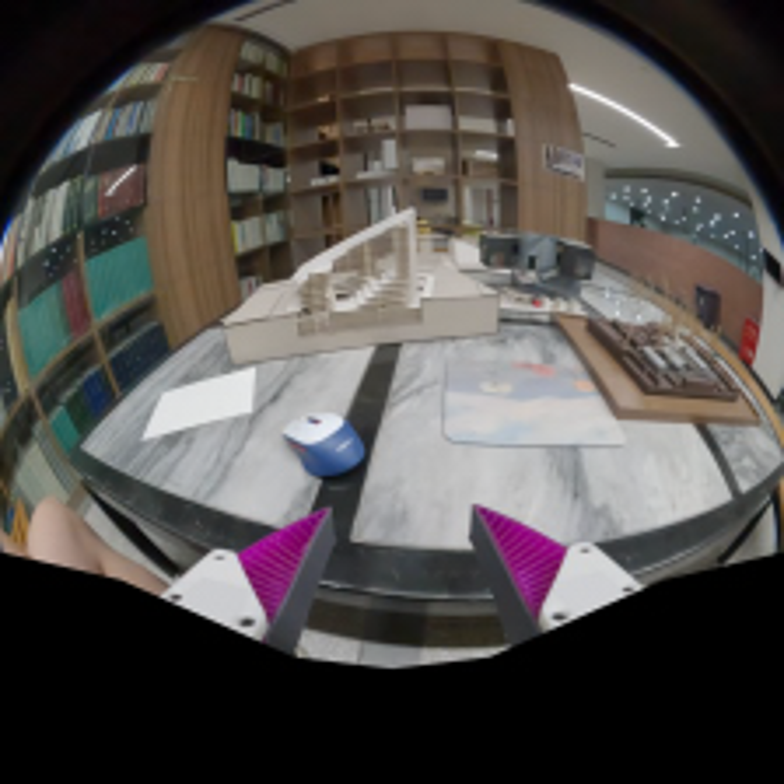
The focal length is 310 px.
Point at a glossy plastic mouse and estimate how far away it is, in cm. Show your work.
Position in the image: (327, 446)
Edges: (302, 459), (352, 426)
Size in pixels = √((352 − 302)² + (459 − 426)²) = 60 px
Real size ≈ 6.5 cm
Depth = focal length × real size ÷ size in pixels = 310 × 6.5 ÷ 60 = 33.6 cm
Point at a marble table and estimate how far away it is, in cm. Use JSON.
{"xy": [421, 491], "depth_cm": 29.4}
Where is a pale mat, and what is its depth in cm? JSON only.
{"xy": [533, 414], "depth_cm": 38.2}
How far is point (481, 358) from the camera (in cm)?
52.3
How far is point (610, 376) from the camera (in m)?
0.445
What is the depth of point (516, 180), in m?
2.133
